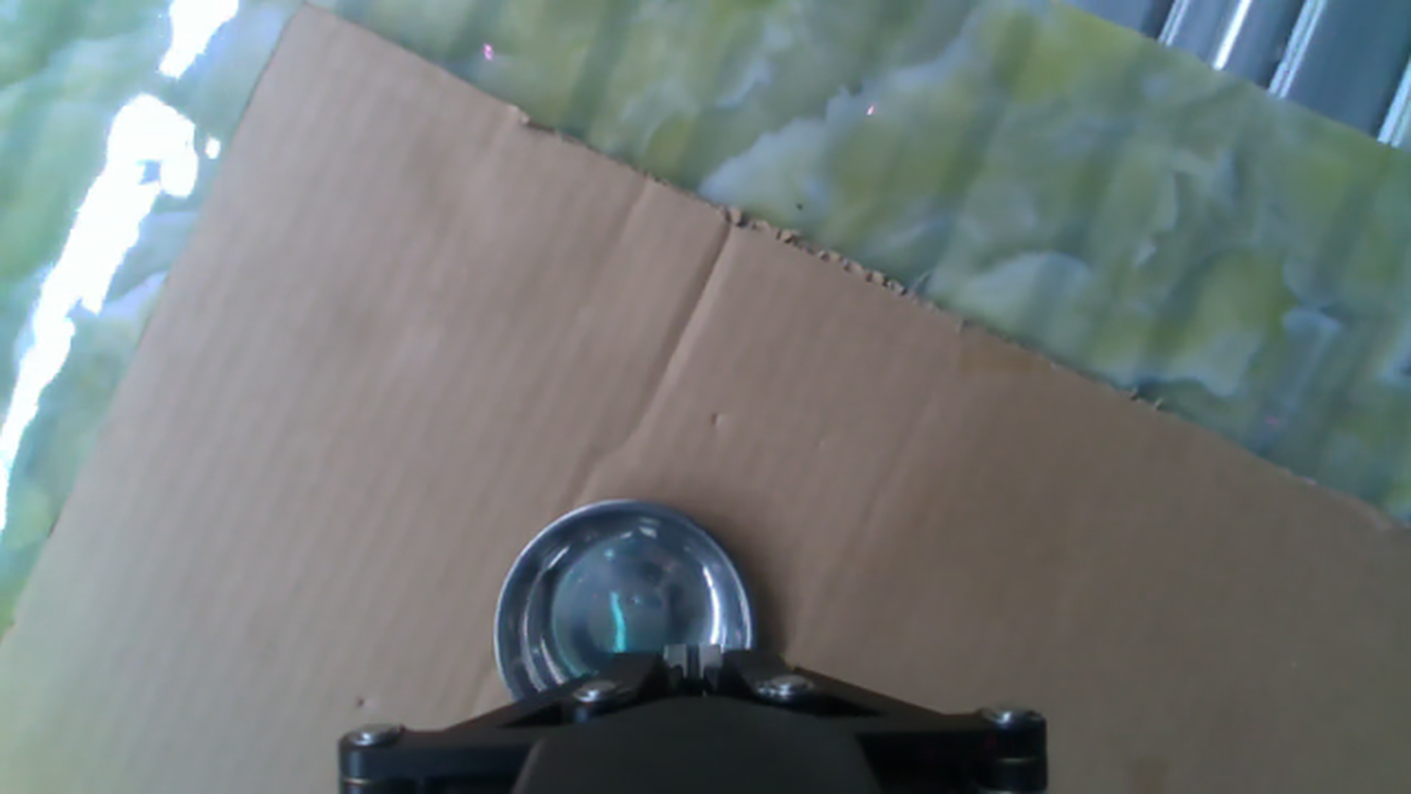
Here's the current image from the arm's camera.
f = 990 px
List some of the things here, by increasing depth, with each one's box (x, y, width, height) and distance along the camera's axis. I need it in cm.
round metal bowl: [496, 501, 258, 198]; 30.4 cm
brown cardboard sheet: [0, 11, 1411, 783]; 30.5 cm

